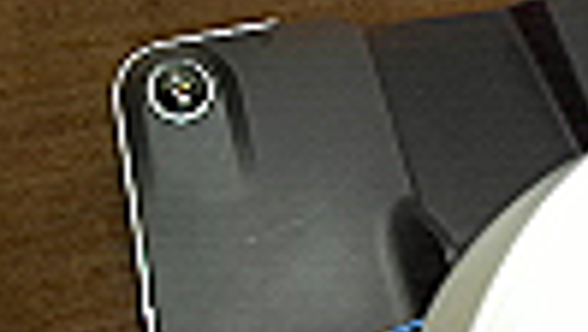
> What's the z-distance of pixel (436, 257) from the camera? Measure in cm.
42.9 centimeters
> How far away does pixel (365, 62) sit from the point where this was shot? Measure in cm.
49.1 centimeters
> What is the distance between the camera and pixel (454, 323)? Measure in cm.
13.1 centimeters
